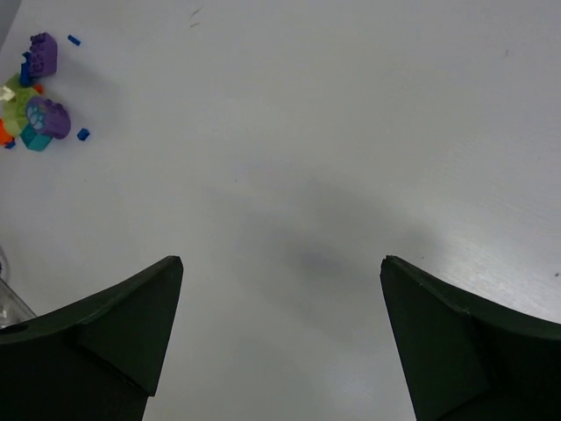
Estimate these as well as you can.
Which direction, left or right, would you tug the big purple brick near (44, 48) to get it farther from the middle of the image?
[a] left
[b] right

[a] left

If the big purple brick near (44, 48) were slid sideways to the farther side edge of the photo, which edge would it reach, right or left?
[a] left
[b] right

[b] right

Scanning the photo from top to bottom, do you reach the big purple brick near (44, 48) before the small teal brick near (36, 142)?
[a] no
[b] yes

[b] yes

